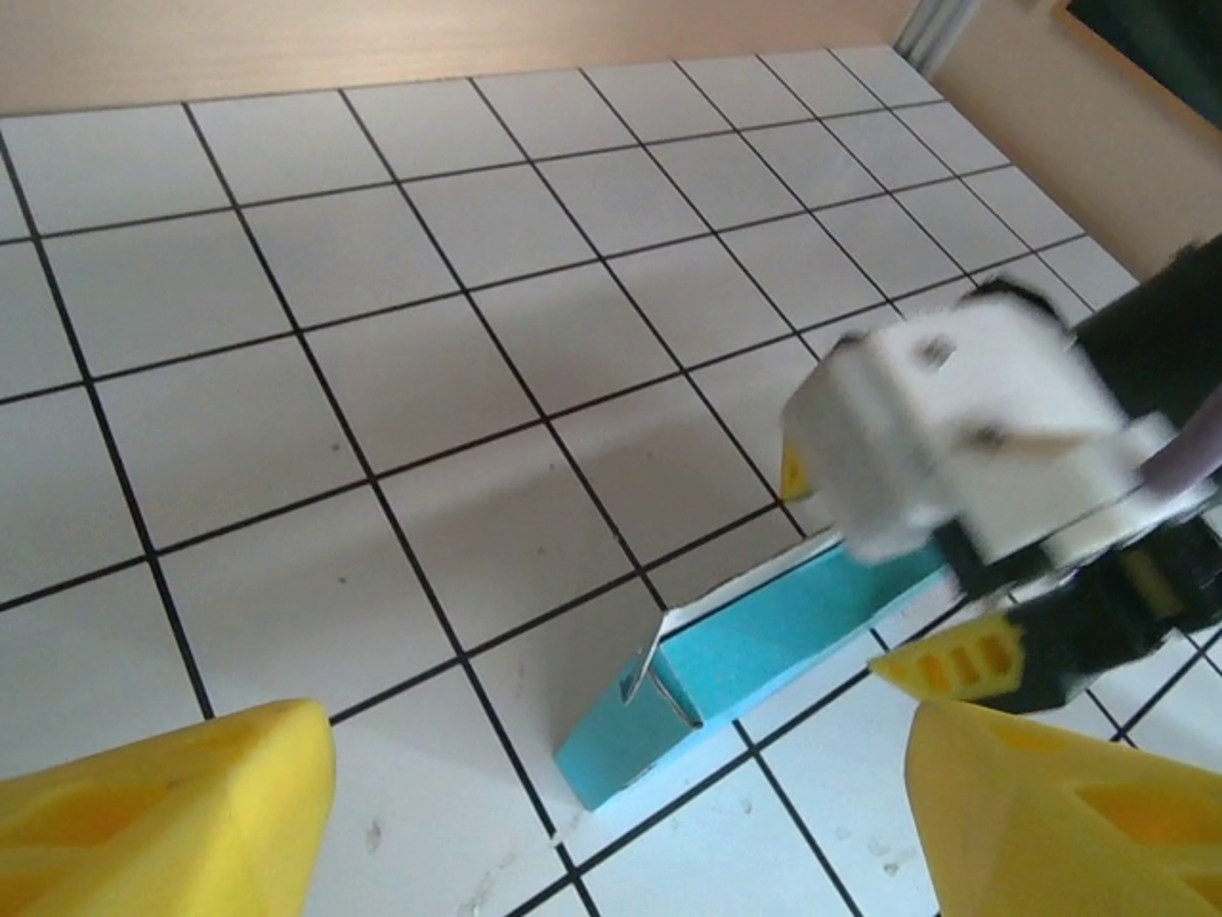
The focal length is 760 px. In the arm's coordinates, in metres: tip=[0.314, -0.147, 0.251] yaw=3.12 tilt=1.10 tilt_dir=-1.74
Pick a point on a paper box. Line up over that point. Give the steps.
Paper box: at (732, 648)
Going straight down, the gripper lands at: (436, 909)
Error right in the image ≈ 0.068 m
Error up in the image ≈ 0.060 m
Image right, in the arm's axes = (cos(yaw), sin(yaw)) = (cos(3.12), sin(3.12)) = (-1.000, 0.022)
Image up, in the arm's axes = (-sin(yaw), cos(yaw)) = (-0.022, -1.000)
Move = error right × image right + error up × image up = 0.068 × (-1.000, 0.022) + 0.060 × (-0.022, -1.000) = (-0.069, -0.059) m
Goal = tip + move = (0.314, -0.147) + (-0.069, -0.059) = (0.245, -0.206) m
Length of the move = √((-0.069)² + (-0.059)²) = 0.091 m
Lined up before moving (within 0.02 m)? 0.091 ≥ 0.02, so no
